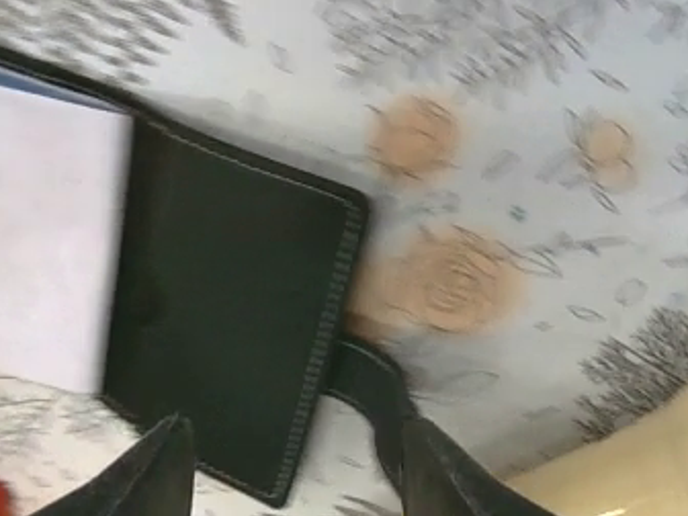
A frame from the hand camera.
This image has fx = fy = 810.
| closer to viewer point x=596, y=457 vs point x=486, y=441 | Point x=596, y=457. |
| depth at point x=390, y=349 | 0.226 m. |
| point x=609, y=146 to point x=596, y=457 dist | 0.072 m. |
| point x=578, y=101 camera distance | 0.189 m. |
